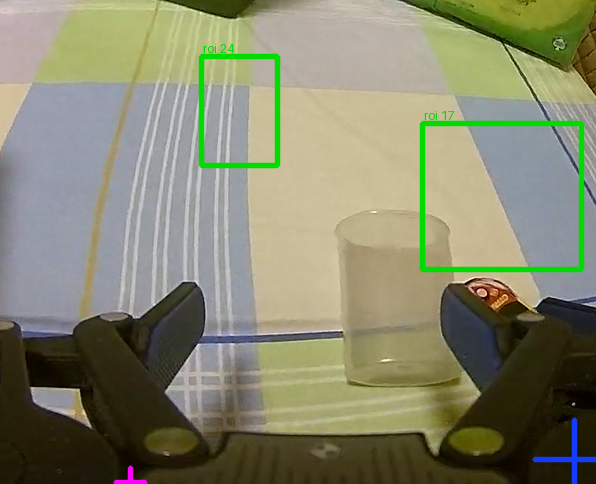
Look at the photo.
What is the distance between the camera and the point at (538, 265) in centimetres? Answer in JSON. {"value_cm": 26.6}
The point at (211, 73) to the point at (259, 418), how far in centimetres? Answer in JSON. {"value_cm": 22.5}
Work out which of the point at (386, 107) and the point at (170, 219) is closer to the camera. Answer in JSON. {"value": "point at (170, 219)"}
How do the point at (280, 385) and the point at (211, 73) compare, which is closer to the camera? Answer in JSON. {"value": "point at (280, 385)"}
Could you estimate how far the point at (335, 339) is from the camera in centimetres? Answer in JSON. {"value_cm": 22.6}
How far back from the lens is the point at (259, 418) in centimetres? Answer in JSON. {"value_cm": 20.1}
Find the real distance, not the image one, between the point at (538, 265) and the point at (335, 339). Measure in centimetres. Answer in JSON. {"value_cm": 12.5}
